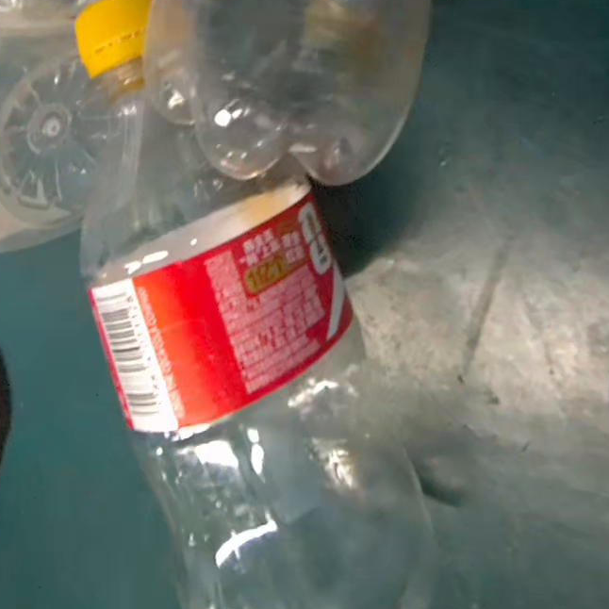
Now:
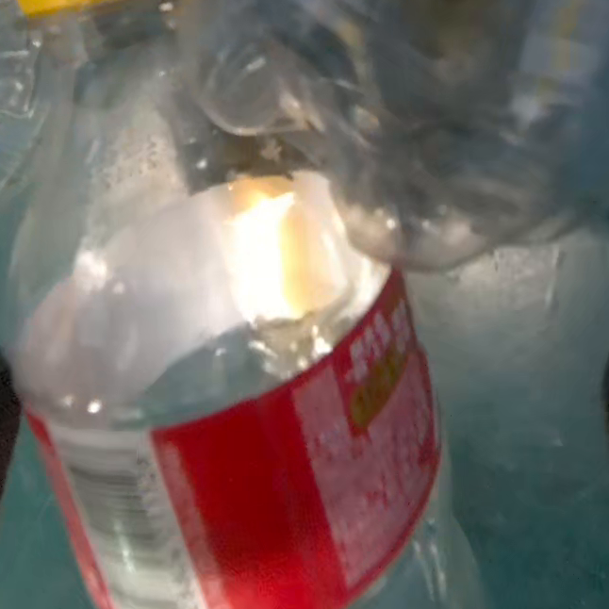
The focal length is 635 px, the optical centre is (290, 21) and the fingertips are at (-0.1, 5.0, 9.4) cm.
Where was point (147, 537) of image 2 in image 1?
[136, 349]
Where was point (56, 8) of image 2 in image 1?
[102, 70]
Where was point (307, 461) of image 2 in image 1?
[216, 304]
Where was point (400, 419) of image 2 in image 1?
[287, 300]
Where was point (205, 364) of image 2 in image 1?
[159, 244]
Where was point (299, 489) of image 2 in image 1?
[210, 318]
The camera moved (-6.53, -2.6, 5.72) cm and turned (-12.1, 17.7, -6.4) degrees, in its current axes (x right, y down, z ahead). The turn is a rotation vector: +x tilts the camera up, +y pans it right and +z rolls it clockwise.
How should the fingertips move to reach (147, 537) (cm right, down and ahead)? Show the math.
Same point in image 1: (136, 349)
Lens distortion: small
Corrected for the turn = (136, 349) rotated by (12.1, -17.7, 6.4) degrees = (-105, 195)
Shift in y = 195 − 537 = -342 px
Pixels from centre = 195 − 21 = 174 px
Depth = (focal length × move down − pixels from centre × move ahead) / shift = (635 × (-2.6) − 174 × 5.72) / (-342) = (-1651 − 995.28) / (-342) = -2646.28 / (-342) = 7.7 cm
Right of the camera ≈ -1.7 cm
Down from the camera ≈ 5.9 cm
Offset = (right, down, depth) − fingertips = (-1.7, 5.9, 7.7) − (-0.1, 5.0, 9.4) = (-1.6, 0.9, -1.7) cm
If I closed now, would that point be between the fingertips? yes
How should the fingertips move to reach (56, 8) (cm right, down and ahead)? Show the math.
Same point in image 1: (102, 70)
Lens distortion: small
Corrected for the turn = (102, 70) rotated by (12.1, -17.7, 6.4) degrees = (-142, -106)
Shift in x = -142 − 56 = -198 px
Pixels from centre = -142 − 290 = -432 px
Depth = (focal length × move right − pixels from centre × move ahead) / shift = (635 × (-6.53) − (-432) × 5.72) / (-198) = (-4146.55 − (-2471.04)) / (-198) = -1675.51 / (-198) = 8.5 cm
Right of the camera = (x − centre x) × depth / focal length = (56 − 290) × 8.5 / 635 = -3.1 cm
Down from the camera = (y − centre y) × depth / focal length = (8 − 21) × 8.5 / 635 = -0.2 cm
Offset = (right, down, depth) − fingertips = (-3.1, -0.2, 8.5) − (-0.1, 5.0, 9.4) = (-3.0, -5.2, -0.9) cm
If I closed now, would that point be between the fingertips? no
